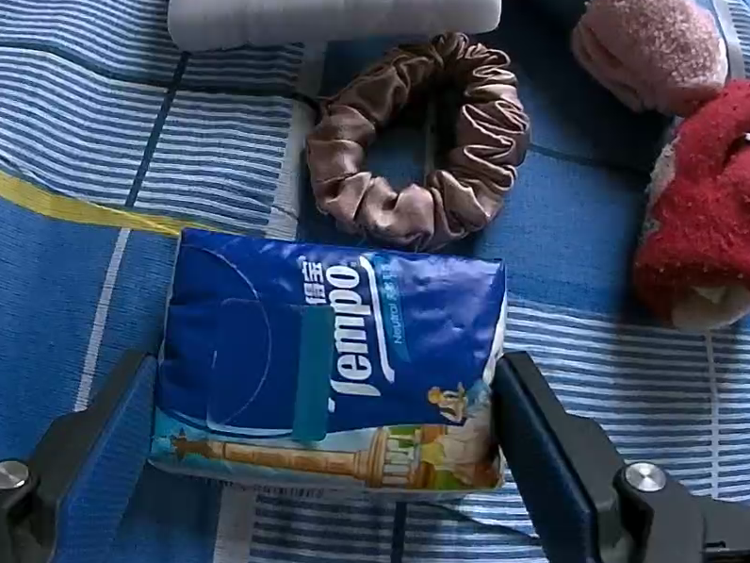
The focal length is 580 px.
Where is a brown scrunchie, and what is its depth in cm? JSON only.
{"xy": [460, 197], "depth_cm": 14.3}
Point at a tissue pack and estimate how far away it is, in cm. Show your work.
Pixel: (345, 368)
Edges: (163, 350), (489, 384)
Apparent span = √((489 − 163)² + (384 − 350)²) = 328 px
Actual span ≈ 6.5 cm
Depth = focal length × actual span ÷ apparent span = 580 × 6.5 ÷ 328 = 11.5 cm
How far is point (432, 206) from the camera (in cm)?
14.4
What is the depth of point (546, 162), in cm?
16.9
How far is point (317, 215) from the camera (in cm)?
15.1
